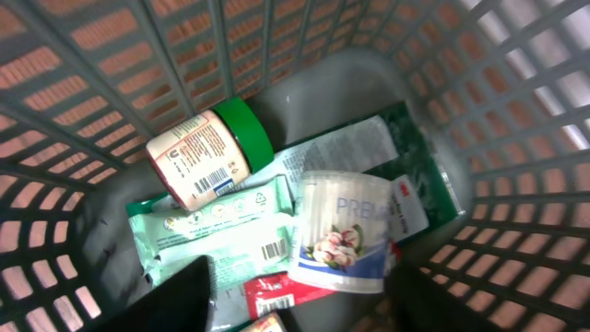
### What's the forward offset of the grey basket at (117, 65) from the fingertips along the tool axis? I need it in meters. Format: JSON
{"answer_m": 0.089}

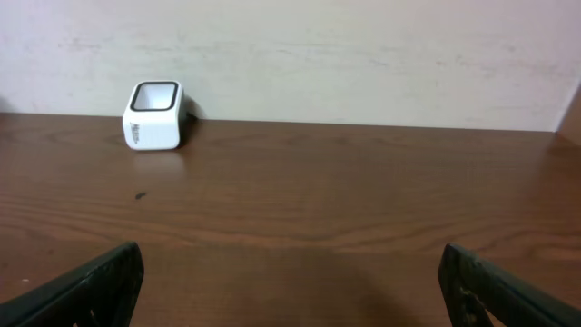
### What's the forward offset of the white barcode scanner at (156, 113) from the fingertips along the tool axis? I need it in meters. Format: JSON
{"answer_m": 0.391}

